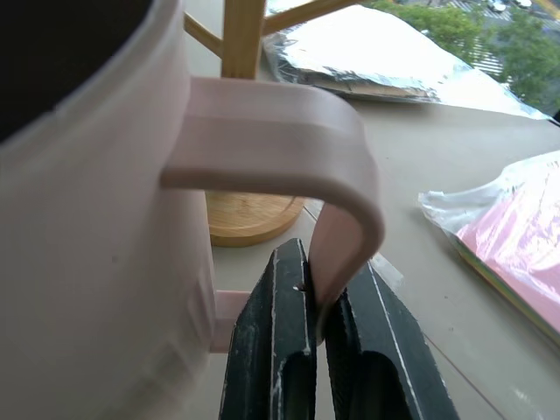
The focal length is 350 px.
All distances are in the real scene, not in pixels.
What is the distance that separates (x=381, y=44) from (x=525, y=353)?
1.178 ft

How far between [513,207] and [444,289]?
106mm

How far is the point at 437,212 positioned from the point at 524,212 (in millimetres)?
71

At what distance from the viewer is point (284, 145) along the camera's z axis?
0.182ft

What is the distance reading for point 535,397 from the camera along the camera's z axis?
0.210 meters

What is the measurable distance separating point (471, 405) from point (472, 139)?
11.79 inches

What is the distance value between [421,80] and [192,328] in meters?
0.418

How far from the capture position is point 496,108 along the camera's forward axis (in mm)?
462

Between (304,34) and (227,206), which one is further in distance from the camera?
(304,34)

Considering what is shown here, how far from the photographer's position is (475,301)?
247mm

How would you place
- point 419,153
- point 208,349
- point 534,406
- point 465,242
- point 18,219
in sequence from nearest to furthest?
point 18,219
point 208,349
point 534,406
point 465,242
point 419,153

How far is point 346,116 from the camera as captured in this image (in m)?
0.065

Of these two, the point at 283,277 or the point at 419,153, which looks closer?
the point at 283,277

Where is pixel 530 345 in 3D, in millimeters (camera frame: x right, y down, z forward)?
(174, 92, 232)

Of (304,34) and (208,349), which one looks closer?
(208,349)

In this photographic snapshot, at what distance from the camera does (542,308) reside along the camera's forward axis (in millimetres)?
238

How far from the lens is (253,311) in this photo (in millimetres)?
66

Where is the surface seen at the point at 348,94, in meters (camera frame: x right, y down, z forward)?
(0.082, -0.128, 0.384)

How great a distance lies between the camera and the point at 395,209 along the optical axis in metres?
0.294

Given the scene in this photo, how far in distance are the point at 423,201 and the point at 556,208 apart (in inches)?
4.30

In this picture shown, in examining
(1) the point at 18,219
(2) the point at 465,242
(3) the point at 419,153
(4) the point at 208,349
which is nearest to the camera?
(1) the point at 18,219

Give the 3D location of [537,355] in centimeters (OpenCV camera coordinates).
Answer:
(17.5, 9.8, 22.8)

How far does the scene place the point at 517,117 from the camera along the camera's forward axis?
463 millimetres
